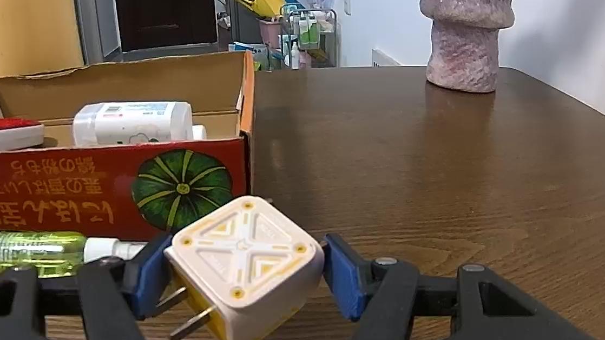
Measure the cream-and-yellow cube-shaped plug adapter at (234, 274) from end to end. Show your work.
Actual size ~ 4.1 cm
Edges: (194, 306), (298, 226)
Apparent size = sqrt((298 - 194)**2 + (306 - 226)**2) = 131 px
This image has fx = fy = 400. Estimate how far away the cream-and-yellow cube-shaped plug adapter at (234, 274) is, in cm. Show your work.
Depth = focal length * actual size / apparent size = 400 * 4.1 / 131 = 12.5 cm
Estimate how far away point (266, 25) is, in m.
2.650
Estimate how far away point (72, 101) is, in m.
0.438
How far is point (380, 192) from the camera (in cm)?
28.6
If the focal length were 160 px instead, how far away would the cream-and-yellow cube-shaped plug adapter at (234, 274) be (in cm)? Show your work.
Depth = focal length * actual size / apparent size = 160 * 4.1 / 131 = 5.0 cm
